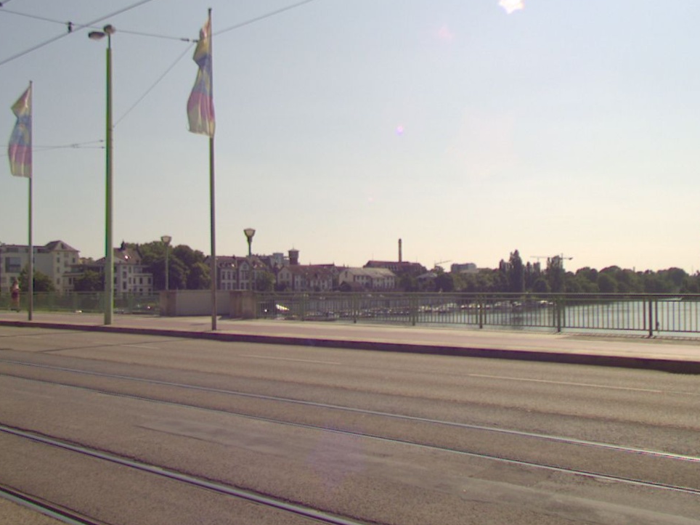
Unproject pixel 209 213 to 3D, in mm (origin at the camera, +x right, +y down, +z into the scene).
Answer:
(-4411, -1468, 22568)

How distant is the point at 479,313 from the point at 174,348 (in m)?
8.98

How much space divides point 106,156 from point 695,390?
21853mm

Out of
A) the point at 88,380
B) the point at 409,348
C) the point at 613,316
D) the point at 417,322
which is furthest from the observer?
the point at 417,322

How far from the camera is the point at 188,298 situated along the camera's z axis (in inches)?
1222

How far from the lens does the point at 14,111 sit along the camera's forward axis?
97.5 ft

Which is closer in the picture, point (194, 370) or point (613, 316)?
point (194, 370)

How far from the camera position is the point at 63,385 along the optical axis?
1052 cm

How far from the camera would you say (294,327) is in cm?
2451

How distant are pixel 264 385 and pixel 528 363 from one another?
6851 millimetres

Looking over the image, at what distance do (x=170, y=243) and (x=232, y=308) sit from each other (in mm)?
5352

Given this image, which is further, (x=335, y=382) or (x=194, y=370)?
(x=194, y=370)

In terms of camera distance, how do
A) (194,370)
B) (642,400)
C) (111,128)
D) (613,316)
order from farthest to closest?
(111,128) > (613,316) > (194,370) > (642,400)

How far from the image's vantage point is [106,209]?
26354 mm

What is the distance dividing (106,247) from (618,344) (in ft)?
59.2

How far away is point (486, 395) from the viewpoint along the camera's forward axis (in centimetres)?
1005

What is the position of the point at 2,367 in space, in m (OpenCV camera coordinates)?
(-6.24, 1.83, 12.81)

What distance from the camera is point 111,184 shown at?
26547 mm

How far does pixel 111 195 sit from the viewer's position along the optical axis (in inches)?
1044

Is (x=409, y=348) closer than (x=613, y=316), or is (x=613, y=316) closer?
(x=409, y=348)

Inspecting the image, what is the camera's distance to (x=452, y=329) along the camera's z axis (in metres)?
22.5

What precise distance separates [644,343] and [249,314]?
15.5 m

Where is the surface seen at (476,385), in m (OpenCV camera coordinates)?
(1.90, 1.80, 10.96)
